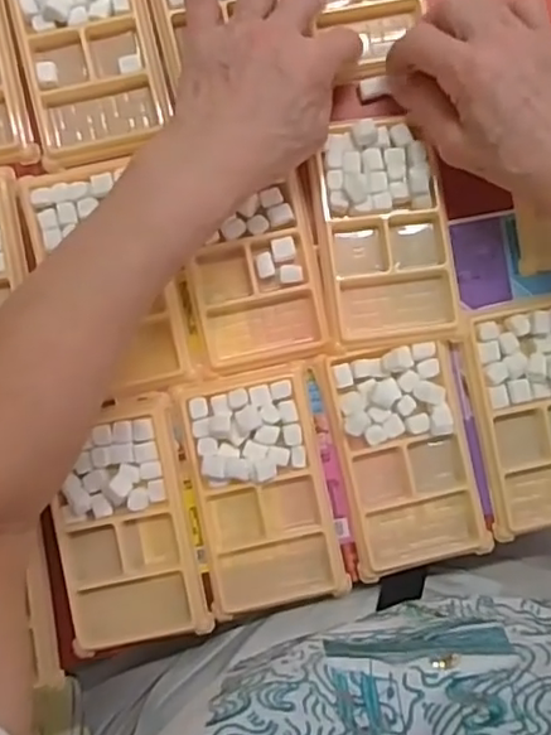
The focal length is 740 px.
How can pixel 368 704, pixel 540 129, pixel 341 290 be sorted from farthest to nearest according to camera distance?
pixel 341 290 → pixel 540 129 → pixel 368 704

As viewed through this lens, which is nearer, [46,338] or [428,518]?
[46,338]

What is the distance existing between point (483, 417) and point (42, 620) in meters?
0.282

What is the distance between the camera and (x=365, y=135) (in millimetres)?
418

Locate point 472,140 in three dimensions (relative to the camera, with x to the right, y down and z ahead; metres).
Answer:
(0.102, -0.118, 0.374)

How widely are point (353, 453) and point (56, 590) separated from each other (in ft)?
0.624

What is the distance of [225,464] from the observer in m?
0.425

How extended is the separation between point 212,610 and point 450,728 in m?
0.178

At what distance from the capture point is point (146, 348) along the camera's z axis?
444 millimetres

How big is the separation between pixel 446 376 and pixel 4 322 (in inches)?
9.62

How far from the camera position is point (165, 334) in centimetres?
44.0

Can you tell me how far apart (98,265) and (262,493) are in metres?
0.173

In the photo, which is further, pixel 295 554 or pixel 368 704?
pixel 295 554

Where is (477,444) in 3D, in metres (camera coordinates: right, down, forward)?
(0.121, 0.046, 0.444)

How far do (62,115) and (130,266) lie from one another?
152 mm

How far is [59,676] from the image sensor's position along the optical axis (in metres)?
0.444

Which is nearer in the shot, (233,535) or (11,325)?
(11,325)

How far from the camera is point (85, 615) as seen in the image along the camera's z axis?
0.441 metres

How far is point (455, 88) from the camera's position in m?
0.366

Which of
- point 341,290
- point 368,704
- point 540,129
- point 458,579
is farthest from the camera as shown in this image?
point 458,579

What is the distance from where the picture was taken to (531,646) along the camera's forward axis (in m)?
0.338

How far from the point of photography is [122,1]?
1.395ft

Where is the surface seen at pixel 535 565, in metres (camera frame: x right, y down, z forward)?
(0.194, 0.147, 0.557)
